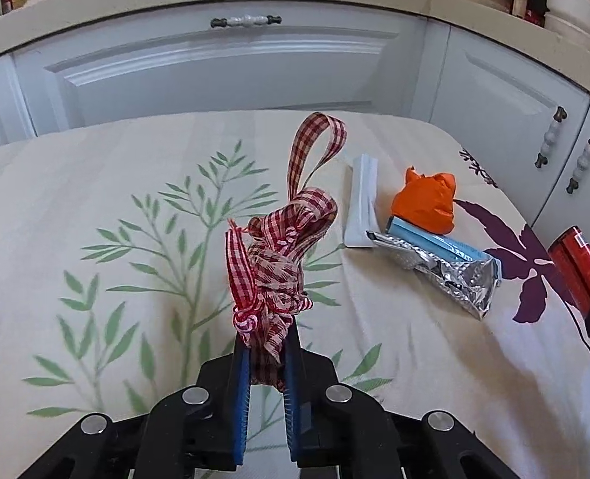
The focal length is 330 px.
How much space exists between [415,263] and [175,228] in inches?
5.91

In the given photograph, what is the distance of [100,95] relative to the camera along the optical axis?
44.5 centimetres

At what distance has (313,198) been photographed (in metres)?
0.119

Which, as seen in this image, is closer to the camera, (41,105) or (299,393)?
(299,393)

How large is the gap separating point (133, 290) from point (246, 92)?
49.4 centimetres

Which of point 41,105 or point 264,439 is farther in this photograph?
point 41,105

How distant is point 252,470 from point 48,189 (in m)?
0.271

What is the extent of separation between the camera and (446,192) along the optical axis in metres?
0.190

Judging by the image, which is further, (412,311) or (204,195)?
(204,195)

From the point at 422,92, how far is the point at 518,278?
2.098ft

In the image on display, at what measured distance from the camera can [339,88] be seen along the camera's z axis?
2.073ft

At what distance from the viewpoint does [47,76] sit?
1.231 feet

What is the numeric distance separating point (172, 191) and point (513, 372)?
10.01 inches

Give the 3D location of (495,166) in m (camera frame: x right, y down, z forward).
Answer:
(0.405, -0.147, 0.565)

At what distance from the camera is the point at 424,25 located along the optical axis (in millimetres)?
582

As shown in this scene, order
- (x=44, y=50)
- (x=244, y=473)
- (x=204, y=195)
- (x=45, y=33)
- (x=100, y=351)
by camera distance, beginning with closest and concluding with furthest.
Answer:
1. (x=244, y=473)
2. (x=100, y=351)
3. (x=204, y=195)
4. (x=45, y=33)
5. (x=44, y=50)

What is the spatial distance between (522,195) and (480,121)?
17.1 cm

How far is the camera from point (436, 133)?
34.6 cm

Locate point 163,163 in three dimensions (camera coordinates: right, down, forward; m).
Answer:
(-0.110, -0.065, 0.259)

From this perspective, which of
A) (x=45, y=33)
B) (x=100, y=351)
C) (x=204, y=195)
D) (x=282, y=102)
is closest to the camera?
(x=100, y=351)

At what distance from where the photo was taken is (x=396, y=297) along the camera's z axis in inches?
6.97

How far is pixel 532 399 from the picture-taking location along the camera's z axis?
131mm

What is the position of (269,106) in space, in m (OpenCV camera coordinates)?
(-0.044, -0.256, 0.598)
